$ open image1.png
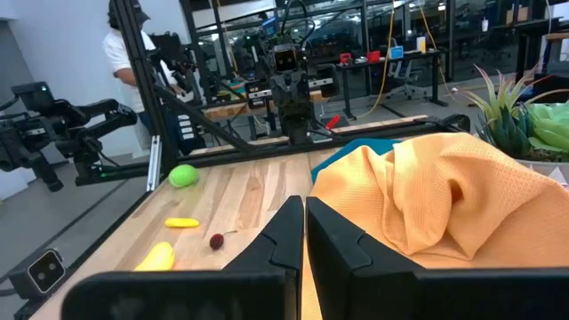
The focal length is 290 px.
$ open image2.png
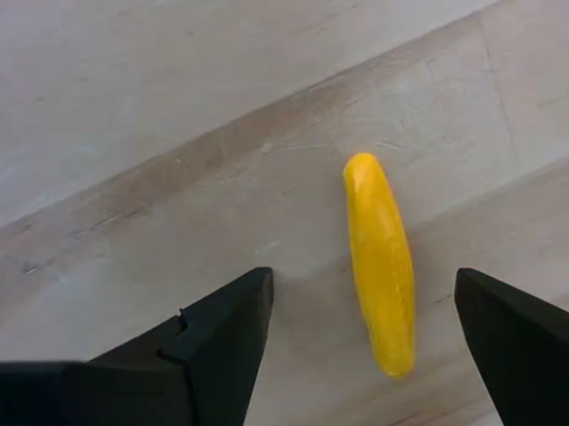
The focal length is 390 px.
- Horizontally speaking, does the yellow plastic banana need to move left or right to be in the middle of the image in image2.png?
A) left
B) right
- A) left
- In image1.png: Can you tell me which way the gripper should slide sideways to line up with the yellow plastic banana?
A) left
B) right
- A) left
